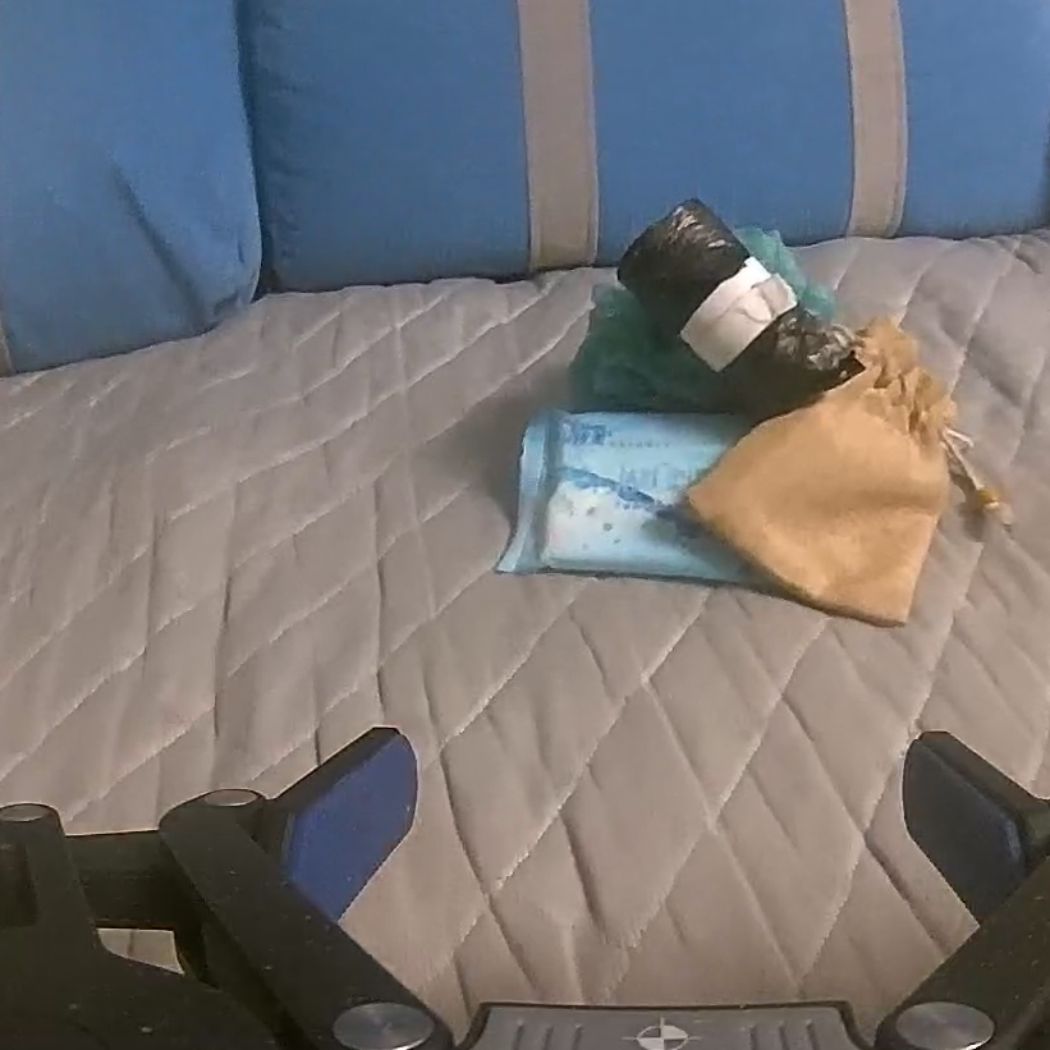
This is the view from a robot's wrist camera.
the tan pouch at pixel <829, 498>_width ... 8 cm
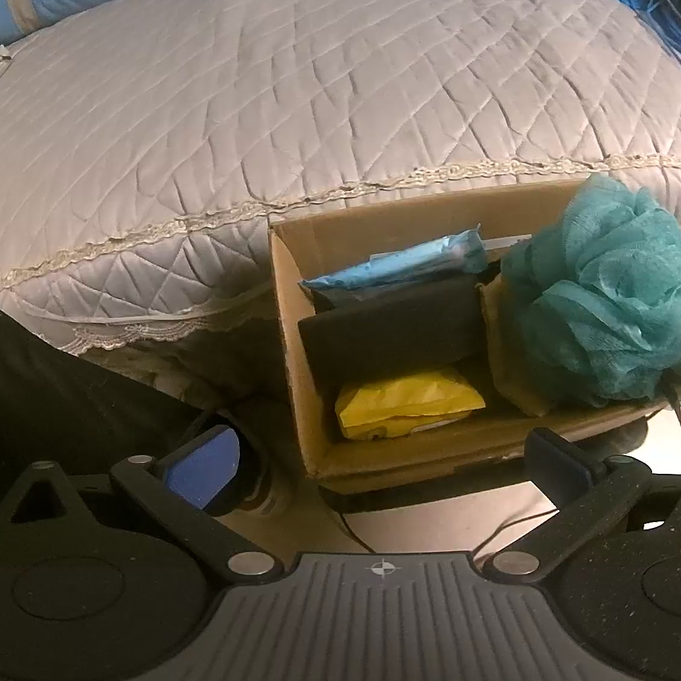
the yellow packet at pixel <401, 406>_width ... 3 cm
